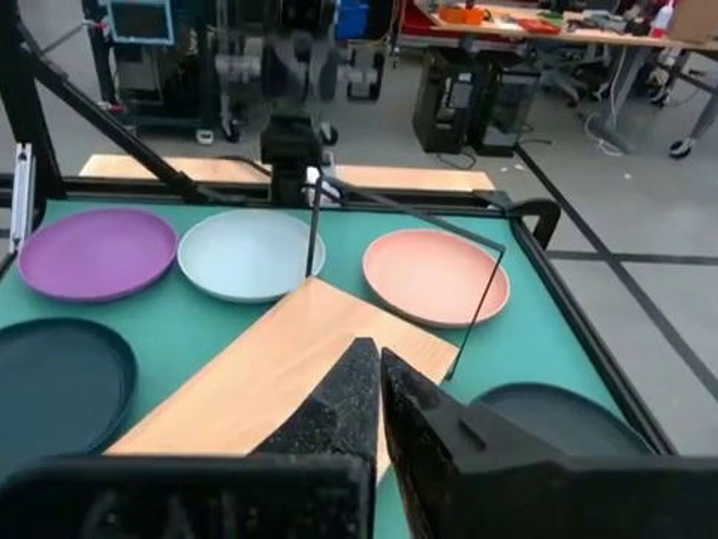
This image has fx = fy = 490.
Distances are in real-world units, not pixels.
Distance (the spot at pixel (450, 66), the spot at pixel (531, 39)):
0.59 m.
greater camera distance (the spot at pixel (323, 312), the spot at pixel (582, 69)):
The spot at pixel (582, 69).
the spot at pixel (450, 66) depth:
2.71 m.
camera-to-spot at pixel (421, 393) distance:
0.08 m.
point-to-point distance the spot at pixel (204, 422)–the spot at pixel (582, 69):
4.37 m.
the spot at pixel (531, 39) z distance from camera:
2.92 m.
